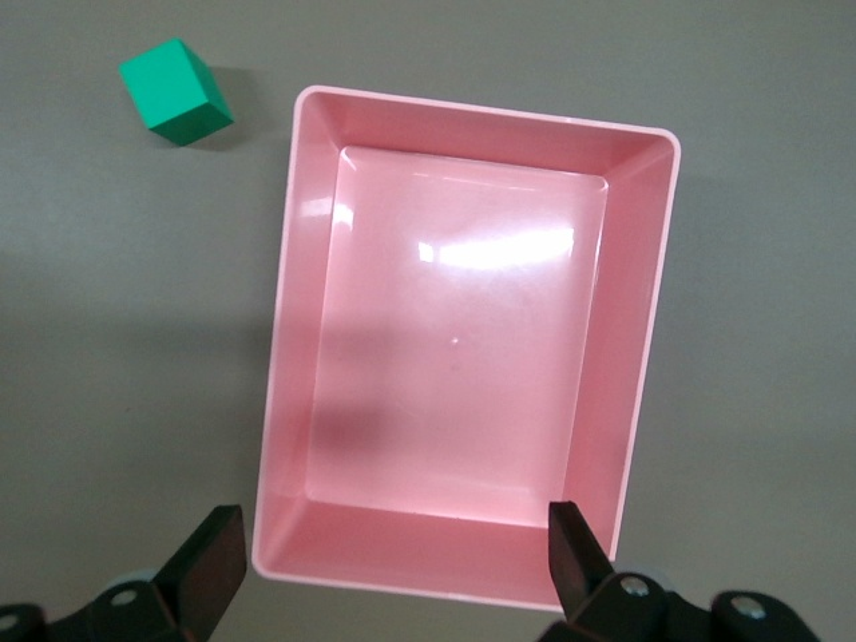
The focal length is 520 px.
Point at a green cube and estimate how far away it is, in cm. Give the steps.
Pixel: (170, 86)
Edge pixels: (139, 111), (212, 76)
Size in pixels = √((212 − 139)² + (111 − 76)²) = 81 px
True size ≈ 5.9 cm
Depth = focal length × true size / size in pixels = 520 × 5.9 / 81 = 37.9 cm
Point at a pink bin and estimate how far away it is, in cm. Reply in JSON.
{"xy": [471, 266], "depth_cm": 42.2}
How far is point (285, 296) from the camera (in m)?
0.335
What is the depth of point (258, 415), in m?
0.434
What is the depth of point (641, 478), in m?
0.438
